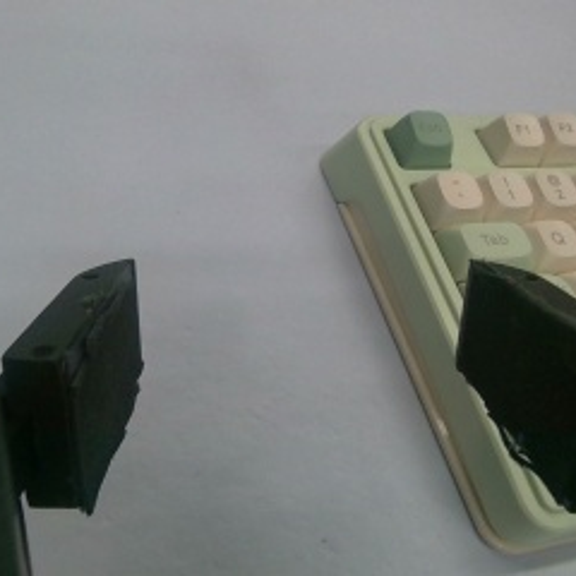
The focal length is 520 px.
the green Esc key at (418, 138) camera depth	17.1 centimeters
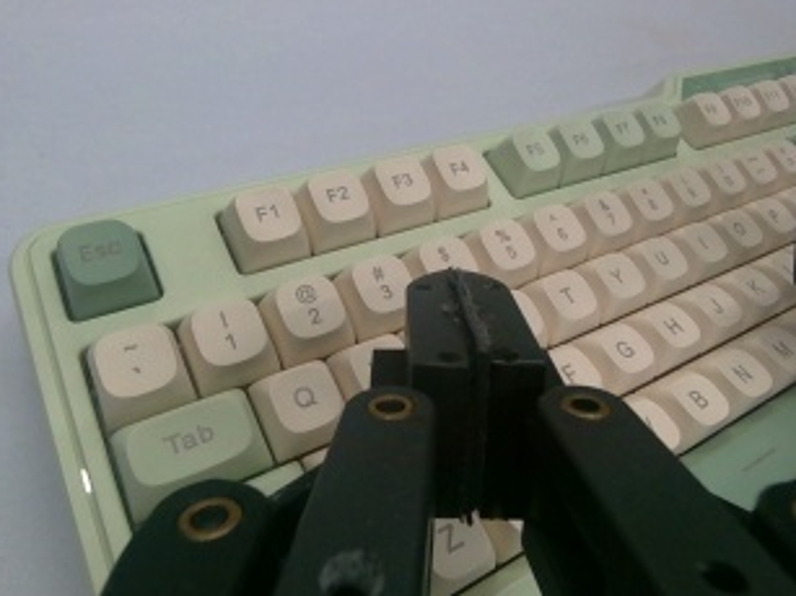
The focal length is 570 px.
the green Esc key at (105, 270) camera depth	11.8 centimeters
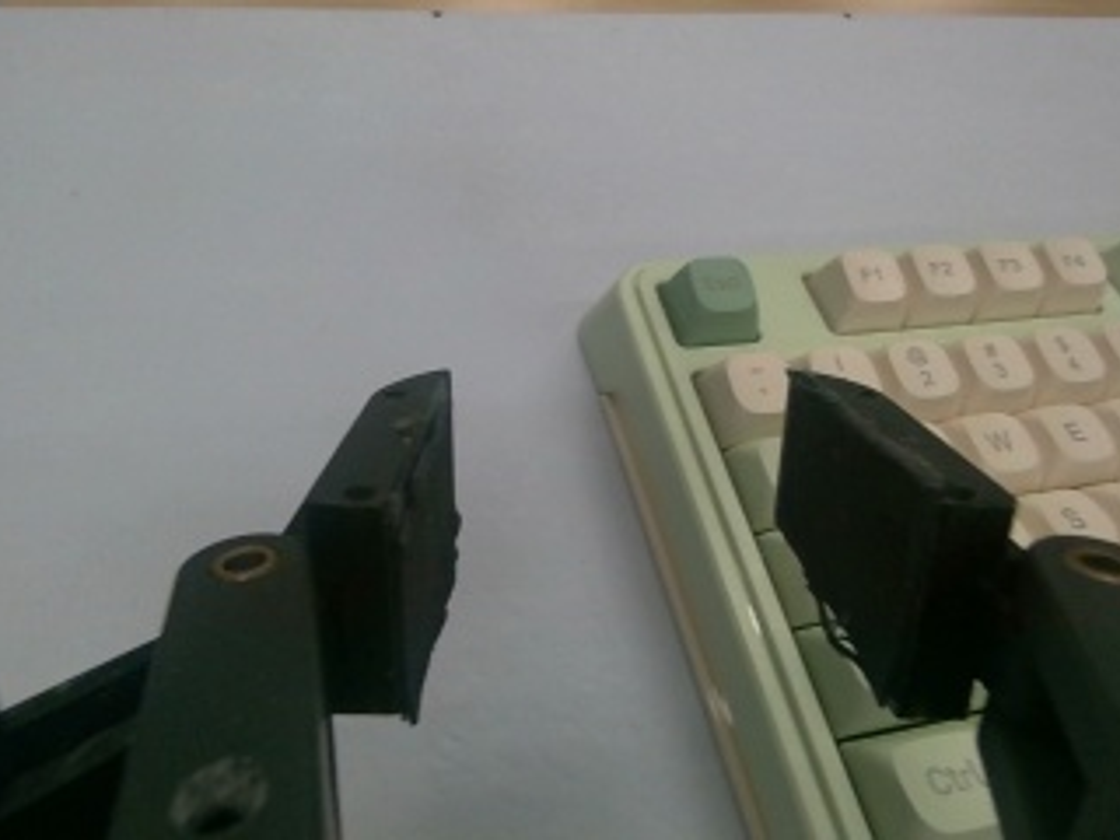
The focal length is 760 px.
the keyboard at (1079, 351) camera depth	16.9 centimeters
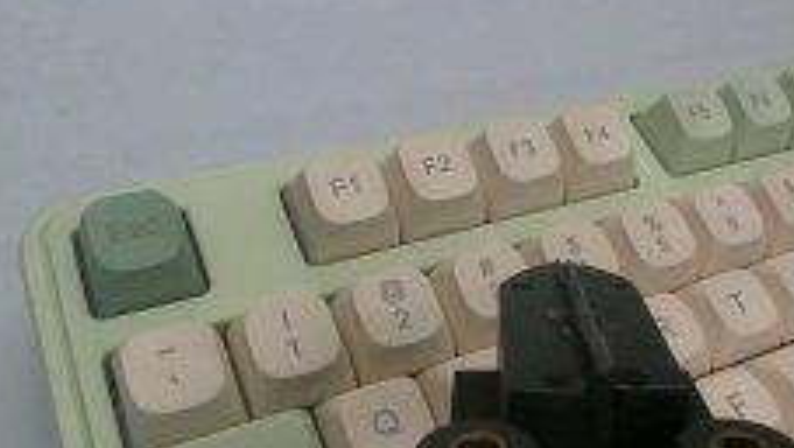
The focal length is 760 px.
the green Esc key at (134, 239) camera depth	12.6 centimeters
